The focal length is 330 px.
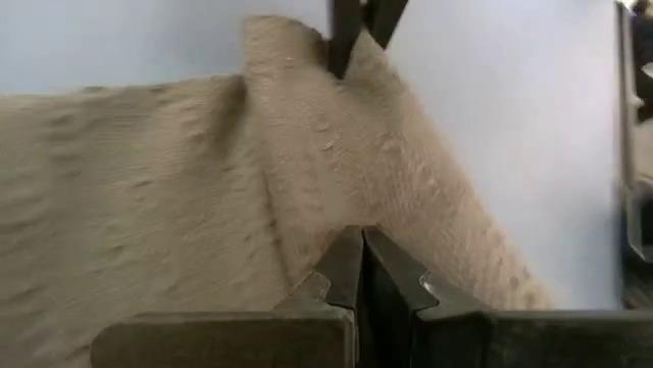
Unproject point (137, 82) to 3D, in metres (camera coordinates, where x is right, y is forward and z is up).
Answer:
(-0.072, 0.122, 0.039)

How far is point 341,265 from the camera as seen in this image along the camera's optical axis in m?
0.08

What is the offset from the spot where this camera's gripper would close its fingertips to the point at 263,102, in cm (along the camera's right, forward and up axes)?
(-3.2, 0.3, 4.8)

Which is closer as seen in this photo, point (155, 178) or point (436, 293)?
point (436, 293)

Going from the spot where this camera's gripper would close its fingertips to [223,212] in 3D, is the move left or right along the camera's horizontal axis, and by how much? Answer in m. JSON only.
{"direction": "left", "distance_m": 0.044}

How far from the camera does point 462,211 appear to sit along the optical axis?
4.10 inches

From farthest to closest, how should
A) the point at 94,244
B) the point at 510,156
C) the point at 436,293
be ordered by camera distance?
the point at 510,156
the point at 94,244
the point at 436,293

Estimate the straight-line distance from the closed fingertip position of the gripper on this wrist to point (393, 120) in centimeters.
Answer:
4.4

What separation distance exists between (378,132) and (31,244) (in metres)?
0.11

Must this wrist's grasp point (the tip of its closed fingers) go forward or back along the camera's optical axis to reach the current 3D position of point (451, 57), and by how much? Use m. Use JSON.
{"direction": "forward", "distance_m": 0.074}

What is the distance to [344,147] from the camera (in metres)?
0.11

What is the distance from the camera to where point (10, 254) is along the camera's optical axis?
88 millimetres

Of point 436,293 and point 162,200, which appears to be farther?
point 162,200

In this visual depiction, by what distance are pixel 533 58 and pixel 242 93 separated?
19.0 cm

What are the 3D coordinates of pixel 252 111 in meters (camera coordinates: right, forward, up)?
(-0.026, 0.113, 0.026)

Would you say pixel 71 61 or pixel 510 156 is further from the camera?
pixel 510 156

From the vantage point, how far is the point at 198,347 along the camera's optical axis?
0.118 feet

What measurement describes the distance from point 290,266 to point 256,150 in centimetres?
4.0

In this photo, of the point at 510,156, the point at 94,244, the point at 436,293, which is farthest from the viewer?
the point at 510,156

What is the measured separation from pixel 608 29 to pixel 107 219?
1.141 feet

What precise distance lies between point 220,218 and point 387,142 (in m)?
0.06

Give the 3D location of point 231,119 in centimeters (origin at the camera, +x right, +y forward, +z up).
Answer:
(-3.4, 11.5, 2.4)

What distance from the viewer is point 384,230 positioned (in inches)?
4.08

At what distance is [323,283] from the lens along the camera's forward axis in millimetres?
68

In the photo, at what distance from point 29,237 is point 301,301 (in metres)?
0.08

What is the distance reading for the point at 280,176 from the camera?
0.11 metres

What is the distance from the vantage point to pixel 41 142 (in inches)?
3.88
